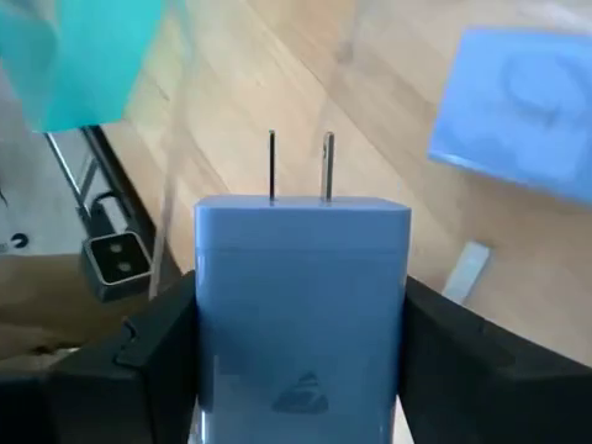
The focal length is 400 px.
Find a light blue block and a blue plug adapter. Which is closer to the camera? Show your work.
Light blue block: at (545, 119), depth ≈ 11.8 cm
Blue plug adapter: at (301, 257), depth ≈ 7.8 cm
Depths: 7.8 < 11.8
Answer: blue plug adapter
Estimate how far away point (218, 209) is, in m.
0.078
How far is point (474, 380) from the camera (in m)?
0.063
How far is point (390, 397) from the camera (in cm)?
8.1
